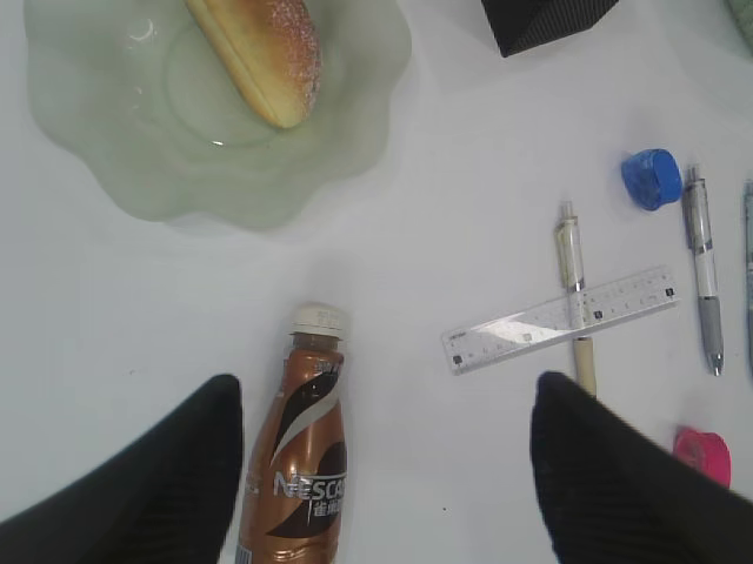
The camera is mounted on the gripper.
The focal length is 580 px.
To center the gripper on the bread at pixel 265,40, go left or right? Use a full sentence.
Relative to my fingers, the bread at pixel 265,40 is on my left.
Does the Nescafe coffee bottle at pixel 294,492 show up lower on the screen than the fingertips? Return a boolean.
True.
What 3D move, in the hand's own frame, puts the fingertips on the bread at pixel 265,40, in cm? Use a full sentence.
It's 6.9 centimetres to the left, 7.2 centimetres up and 25.7 centimetres forward.
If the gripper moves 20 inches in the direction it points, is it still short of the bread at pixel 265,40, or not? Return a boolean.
false
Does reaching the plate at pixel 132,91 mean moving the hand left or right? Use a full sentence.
Relative to my fingers, the plate at pixel 132,91 is on my left.
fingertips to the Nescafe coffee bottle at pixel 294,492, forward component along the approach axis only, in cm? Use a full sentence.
Along the gripper's pointing direction, the Nescafe coffee bottle at pixel 294,492 lies ahead of the fingertips by 15.3 centimetres.
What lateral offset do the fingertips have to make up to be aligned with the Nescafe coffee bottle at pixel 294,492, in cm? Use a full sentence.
The horizontal offset in the image from the tool tip to the Nescafe coffee bottle at pixel 294,492 is 4.9 centimetres to the left.
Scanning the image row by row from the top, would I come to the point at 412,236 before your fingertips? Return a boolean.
True.
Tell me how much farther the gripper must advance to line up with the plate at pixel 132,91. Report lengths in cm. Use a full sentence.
Along the tool axis, the plate at pixel 132,91 sits beyond the tool tip by 28.5 centimetres.
